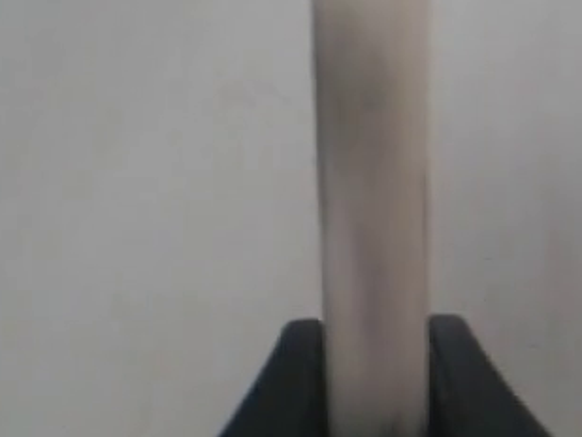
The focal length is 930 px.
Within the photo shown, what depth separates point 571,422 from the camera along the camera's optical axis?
26.5 centimetres

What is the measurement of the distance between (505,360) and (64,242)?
6.88 inches

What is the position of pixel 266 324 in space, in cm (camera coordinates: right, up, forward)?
(-0.8, -3.5, 31.4)

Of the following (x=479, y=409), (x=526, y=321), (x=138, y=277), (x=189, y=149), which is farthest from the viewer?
(x=189, y=149)

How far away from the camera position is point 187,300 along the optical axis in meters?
0.329

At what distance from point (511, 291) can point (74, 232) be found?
169 mm

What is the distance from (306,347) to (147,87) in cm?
34.3

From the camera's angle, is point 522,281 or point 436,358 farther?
point 522,281

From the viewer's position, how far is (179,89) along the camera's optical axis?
0.431 meters

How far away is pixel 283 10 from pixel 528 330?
0.241 m

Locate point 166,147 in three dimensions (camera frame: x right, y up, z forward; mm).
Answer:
(-53, 30, 399)

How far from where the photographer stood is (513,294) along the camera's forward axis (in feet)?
0.993

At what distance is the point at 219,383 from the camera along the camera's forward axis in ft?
0.983

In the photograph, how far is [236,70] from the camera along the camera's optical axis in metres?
0.435

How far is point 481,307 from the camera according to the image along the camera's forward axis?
0.988 feet

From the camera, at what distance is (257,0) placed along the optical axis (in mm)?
483

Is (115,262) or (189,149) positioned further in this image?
(189,149)

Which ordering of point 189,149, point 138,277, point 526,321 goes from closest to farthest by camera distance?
1. point 526,321
2. point 138,277
3. point 189,149

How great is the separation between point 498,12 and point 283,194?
15.2 centimetres

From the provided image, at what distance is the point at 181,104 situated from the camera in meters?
0.421

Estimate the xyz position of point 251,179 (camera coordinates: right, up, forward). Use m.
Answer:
(-0.016, 0.015, 0.372)

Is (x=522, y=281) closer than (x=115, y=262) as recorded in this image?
Yes
